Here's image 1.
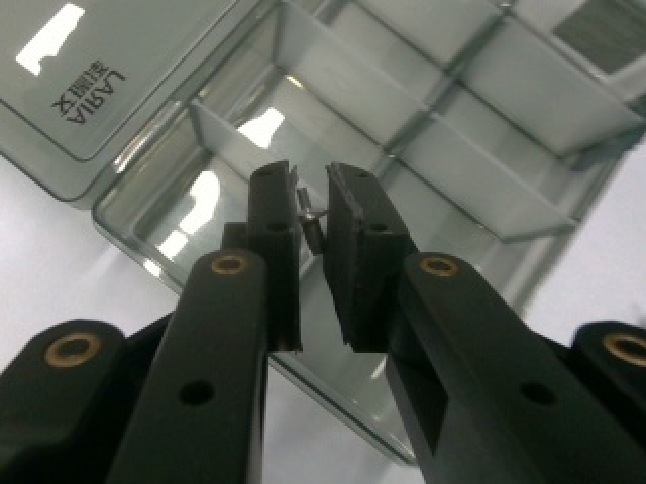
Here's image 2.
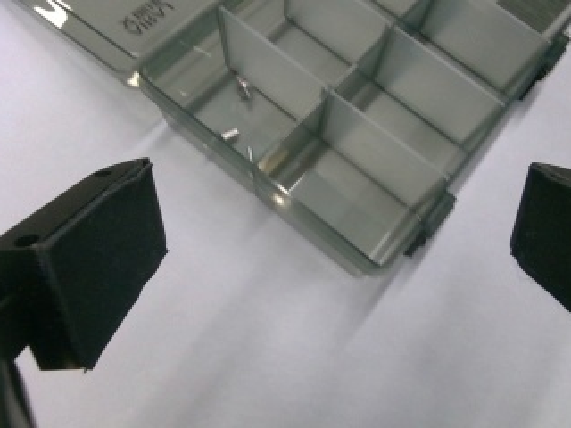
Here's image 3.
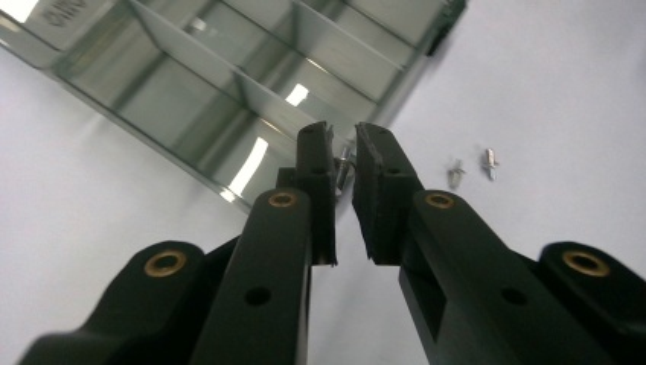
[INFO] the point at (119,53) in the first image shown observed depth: 15.8 cm
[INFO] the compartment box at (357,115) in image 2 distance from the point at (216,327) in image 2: 11.1 cm
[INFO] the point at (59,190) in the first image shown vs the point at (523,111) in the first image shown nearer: the point at (59,190) in the first image shown
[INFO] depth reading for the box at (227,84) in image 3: 17.5 cm
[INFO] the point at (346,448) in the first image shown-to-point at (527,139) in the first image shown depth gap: 3.4 cm
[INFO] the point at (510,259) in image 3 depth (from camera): 6.3 cm
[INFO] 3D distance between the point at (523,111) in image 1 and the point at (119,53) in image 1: 16.9 cm
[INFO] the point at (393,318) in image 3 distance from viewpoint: 18.0 cm
